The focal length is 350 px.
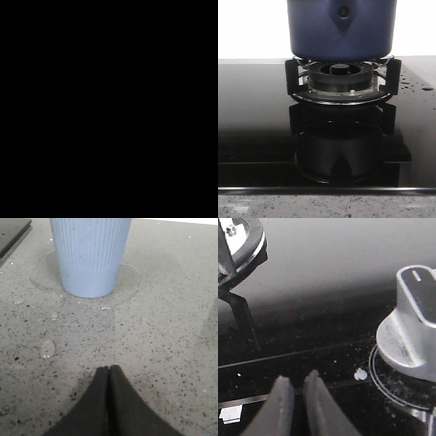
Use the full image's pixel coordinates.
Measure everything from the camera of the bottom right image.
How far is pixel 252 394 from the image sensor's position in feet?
0.578

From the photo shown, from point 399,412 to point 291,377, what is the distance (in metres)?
0.056

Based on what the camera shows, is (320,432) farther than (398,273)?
No

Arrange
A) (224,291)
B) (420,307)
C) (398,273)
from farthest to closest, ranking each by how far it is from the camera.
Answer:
(224,291) → (398,273) → (420,307)

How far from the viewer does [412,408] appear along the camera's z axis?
0.154 m

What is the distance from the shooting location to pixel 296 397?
0.150 meters

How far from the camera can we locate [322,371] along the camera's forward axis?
0.180 m

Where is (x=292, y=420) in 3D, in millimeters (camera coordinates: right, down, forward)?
(-9, 23, 89)

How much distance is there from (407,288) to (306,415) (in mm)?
81

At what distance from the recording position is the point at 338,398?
0.537ft

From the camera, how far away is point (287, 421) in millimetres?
86

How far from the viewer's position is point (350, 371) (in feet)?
0.581

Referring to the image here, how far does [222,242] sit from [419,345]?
150 millimetres

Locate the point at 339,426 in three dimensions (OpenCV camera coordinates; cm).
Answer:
(0.3, 2.3, 8.5)

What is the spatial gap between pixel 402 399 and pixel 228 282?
166mm

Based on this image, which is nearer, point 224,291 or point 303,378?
point 303,378

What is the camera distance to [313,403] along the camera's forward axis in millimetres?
95

